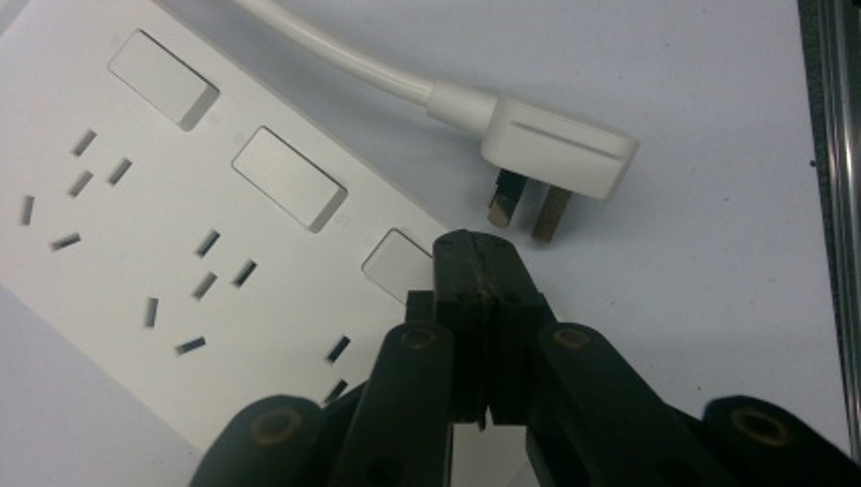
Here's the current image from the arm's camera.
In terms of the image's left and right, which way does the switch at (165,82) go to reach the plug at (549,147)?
right
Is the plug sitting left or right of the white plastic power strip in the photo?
right
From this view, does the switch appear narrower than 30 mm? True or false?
true
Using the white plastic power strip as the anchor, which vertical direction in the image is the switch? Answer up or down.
up
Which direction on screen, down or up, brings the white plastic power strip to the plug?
up
